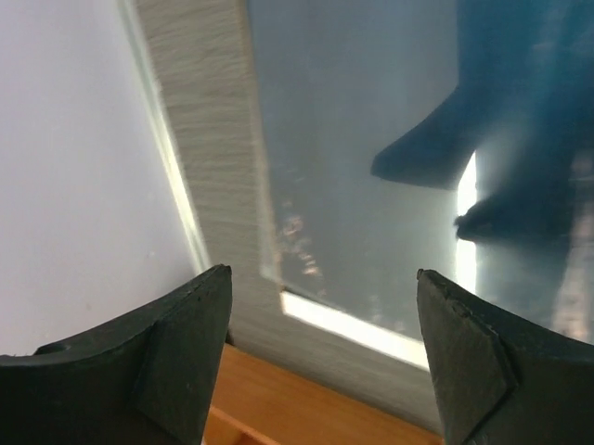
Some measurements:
(1) Distance from camera: which is greater, the spot at (x=412, y=299) or the spot at (x=215, y=269)?
Solution: the spot at (x=412, y=299)
(2) Is the spot at (x=326, y=104) nearer the camera than the spot at (x=114, y=204), or is it the reverse?
Solution: the spot at (x=326, y=104)
(3) camera to the spot at (x=225, y=160) distance pls
Use cm. Don't use digits.
Solution: twenty-three centimetres
(4) Which has the larger distance to the camera, the spot at (x=27, y=287) or the spot at (x=502, y=305)?
Solution: the spot at (x=27, y=287)
